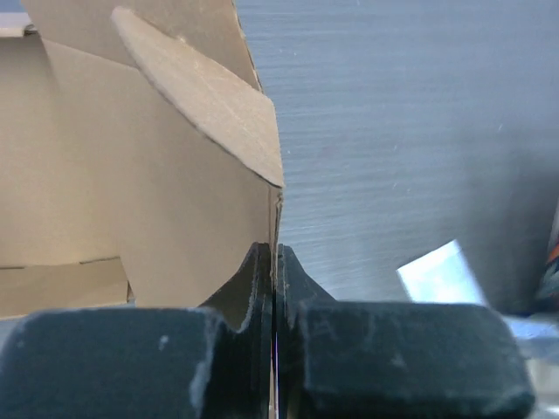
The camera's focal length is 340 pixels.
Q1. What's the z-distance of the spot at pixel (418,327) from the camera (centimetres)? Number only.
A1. 3.3

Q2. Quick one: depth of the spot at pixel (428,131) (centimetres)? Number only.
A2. 49.7

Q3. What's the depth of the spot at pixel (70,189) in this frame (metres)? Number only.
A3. 0.321

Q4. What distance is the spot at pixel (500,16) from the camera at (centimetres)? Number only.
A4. 56.9

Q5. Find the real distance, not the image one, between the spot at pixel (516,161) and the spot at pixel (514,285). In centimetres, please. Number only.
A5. 18.3

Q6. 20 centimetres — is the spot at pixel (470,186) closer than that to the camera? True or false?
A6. false

